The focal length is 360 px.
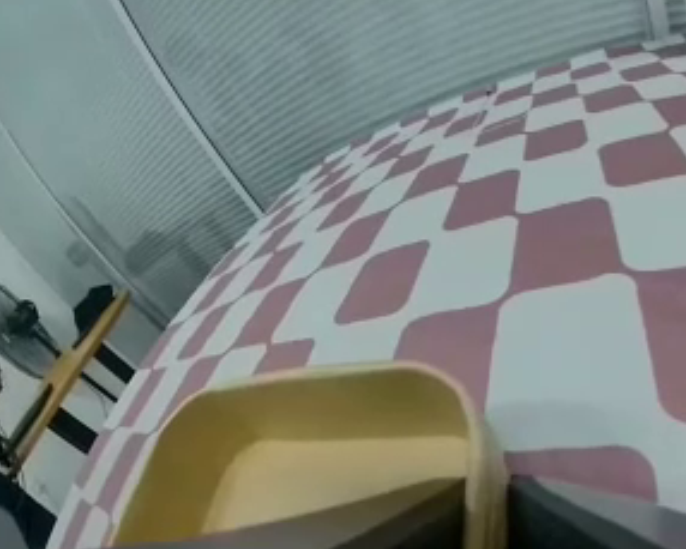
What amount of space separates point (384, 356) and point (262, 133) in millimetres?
896

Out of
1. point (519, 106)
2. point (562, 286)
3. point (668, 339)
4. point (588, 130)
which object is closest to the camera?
point (668, 339)

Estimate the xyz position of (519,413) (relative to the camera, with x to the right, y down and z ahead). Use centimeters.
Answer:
(6.8, 5.8, 12.8)

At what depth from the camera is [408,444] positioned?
0.440 feet

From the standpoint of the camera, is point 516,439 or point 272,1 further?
point 272,1

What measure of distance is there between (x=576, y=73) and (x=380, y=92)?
0.428m

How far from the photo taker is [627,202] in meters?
0.175

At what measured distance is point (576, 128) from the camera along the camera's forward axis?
0.973ft

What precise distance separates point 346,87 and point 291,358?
0.702m

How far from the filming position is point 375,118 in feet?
2.674

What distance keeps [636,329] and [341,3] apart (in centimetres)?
81.7

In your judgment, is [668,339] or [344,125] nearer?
[668,339]

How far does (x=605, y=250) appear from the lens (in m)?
0.159

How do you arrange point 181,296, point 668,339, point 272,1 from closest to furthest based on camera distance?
point 668,339, point 272,1, point 181,296

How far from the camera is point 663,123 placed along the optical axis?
0.705 ft

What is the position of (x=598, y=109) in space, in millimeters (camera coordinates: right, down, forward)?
(256, -191, 306)

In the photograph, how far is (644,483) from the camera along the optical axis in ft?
0.248

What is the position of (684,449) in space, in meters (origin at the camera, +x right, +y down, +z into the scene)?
(0.104, 0.059, 0.072)

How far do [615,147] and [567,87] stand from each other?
257 mm

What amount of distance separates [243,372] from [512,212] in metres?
0.250

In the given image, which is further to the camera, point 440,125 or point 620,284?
point 440,125

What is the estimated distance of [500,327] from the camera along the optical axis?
170mm

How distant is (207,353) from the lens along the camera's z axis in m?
0.397
